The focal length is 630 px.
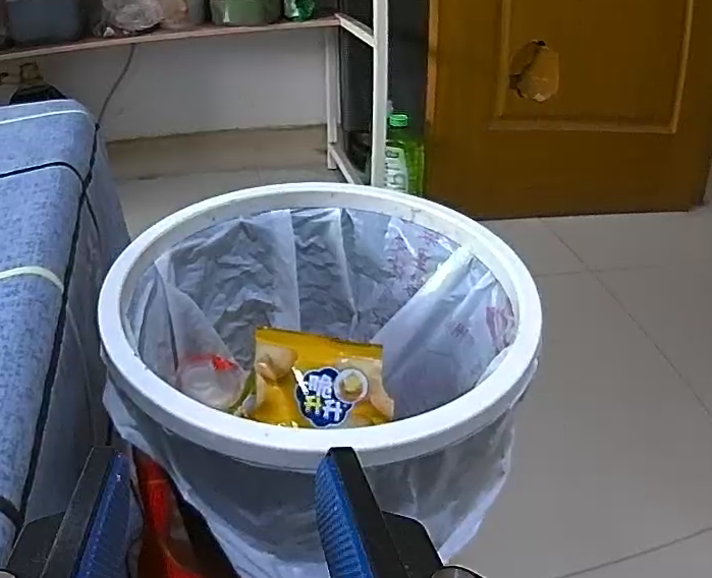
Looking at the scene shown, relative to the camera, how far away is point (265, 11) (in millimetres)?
1176

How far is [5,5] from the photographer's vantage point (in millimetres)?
1041

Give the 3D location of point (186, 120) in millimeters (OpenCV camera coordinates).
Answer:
(-394, -409, 1429)

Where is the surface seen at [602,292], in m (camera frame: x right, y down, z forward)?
(0.472, 0.003, 1.130)

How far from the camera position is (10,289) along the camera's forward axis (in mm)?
281

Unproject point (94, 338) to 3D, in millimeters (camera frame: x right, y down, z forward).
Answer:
(-157, 30, 354)

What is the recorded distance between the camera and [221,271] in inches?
17.10

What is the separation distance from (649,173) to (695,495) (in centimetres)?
88.3

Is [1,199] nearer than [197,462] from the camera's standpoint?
No

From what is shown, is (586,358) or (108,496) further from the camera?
(586,358)

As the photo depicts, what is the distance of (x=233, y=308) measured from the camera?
453mm

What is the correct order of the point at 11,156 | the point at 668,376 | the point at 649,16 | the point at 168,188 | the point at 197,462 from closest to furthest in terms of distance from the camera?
1. the point at 197,462
2. the point at 11,156
3. the point at 668,376
4. the point at 649,16
5. the point at 168,188

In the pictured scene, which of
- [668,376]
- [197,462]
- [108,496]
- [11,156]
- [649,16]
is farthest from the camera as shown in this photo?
[649,16]

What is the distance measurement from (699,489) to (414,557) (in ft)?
2.72

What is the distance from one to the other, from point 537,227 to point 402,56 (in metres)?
0.46

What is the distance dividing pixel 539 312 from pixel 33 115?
0.50m

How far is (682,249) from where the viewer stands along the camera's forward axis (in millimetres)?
1306

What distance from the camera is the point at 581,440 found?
81.0 centimetres

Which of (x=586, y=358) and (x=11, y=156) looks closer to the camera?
(x=11, y=156)

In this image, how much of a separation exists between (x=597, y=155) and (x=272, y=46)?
78.0cm

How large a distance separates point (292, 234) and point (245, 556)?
227 mm

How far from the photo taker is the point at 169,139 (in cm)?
143.6

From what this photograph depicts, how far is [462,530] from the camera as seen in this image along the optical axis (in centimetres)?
34.1
